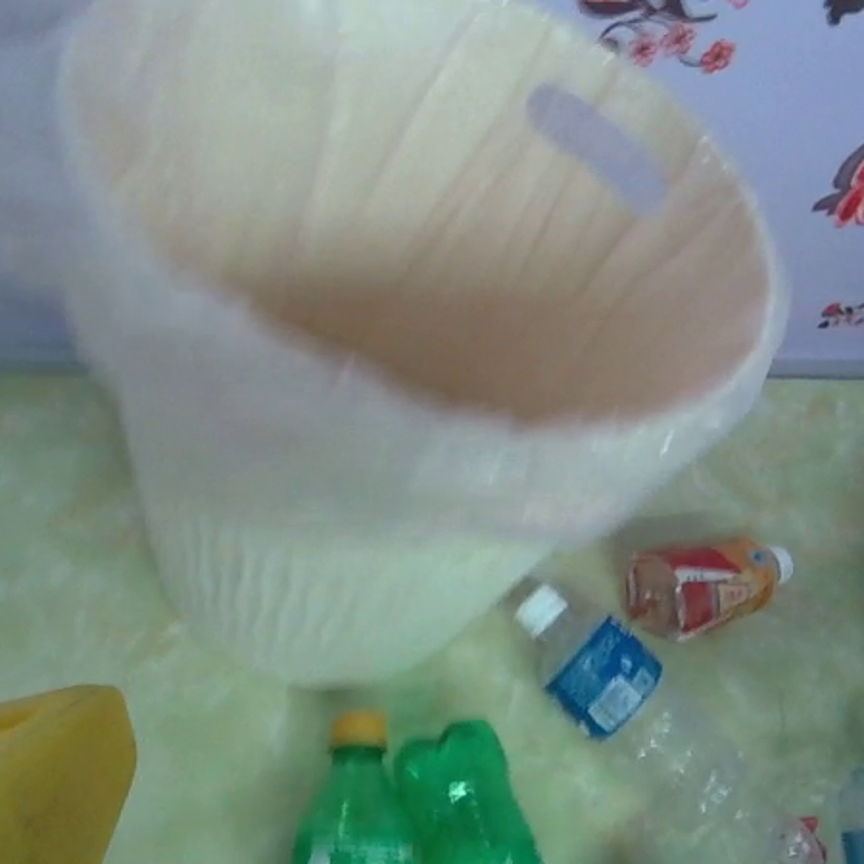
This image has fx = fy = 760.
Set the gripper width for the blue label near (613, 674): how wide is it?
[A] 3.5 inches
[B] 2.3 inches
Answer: [B]
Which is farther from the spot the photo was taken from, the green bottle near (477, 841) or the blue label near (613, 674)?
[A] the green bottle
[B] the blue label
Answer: [B]
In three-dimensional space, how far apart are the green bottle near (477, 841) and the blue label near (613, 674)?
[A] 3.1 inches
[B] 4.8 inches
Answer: [B]
